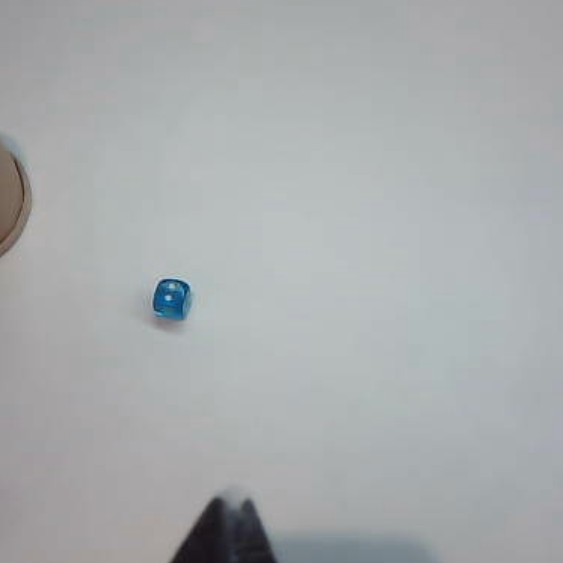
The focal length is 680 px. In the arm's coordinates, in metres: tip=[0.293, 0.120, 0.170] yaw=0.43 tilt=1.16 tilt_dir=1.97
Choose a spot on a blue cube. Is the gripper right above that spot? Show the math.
Blue cube: at (171, 296)
Where the gripper would land: below the picture
Gap right in the picture ~ -0.030 m
Gap up in the picture ~ 0.100 m
Picture right, in the arm's axes = (cos(yaw), sin(yaw)) = (cos(0.43), sin(0.43)) = (0.909, 0.417)
Picture up, in the arm's axes = (-sin(yaw), cos(yaw)) = (-0.417, 0.909)
Move = gap right * picture right + gap up * picture up = -0.030 * (0.909, 0.417) + 0.100 * (-0.417, 0.909) = (-0.069, 0.078) m
Target = tip + move = (0.293, 0.120) + (-0.069, 0.078) = (0.224, 0.198) m
Length of the move = sqrt((-0.069)**2 + 0.078**2) = 0.104 m
Lined up (within 0.02 m)? 0.104 >= 0.02, so no
